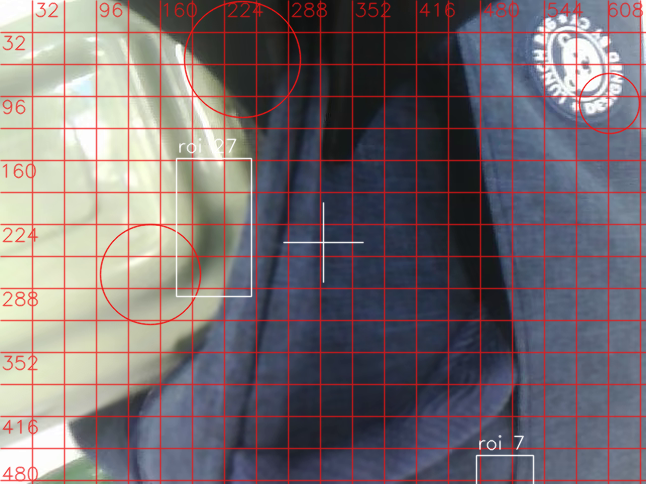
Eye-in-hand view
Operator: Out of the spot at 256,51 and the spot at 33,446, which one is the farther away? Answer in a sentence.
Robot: Out of the spot at 256,51 and the spot at 33,446, the one further from the camera is the spot at 33,446.
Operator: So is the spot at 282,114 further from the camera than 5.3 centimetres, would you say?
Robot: Yes
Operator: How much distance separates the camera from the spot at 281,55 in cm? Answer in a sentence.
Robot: In this image, the depth of the spot at 281,55 is roughly 7 centimetres.
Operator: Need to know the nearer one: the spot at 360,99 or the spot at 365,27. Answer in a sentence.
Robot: In the comparison between the spot at 360,99 and the spot at 365,27, the closer to the camera is the spot at 365,27.
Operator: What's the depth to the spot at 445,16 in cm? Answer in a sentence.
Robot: The range from the camera to the spot at 445,16 is 6 centimetres.
